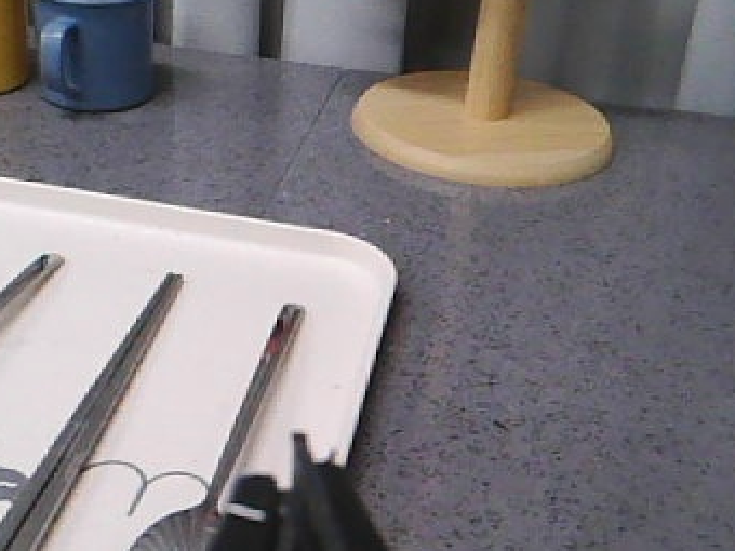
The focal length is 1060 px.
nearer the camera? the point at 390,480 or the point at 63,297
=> The point at 390,480.
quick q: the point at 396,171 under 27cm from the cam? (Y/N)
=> N
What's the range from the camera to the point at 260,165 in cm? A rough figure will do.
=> 56cm, roughly.
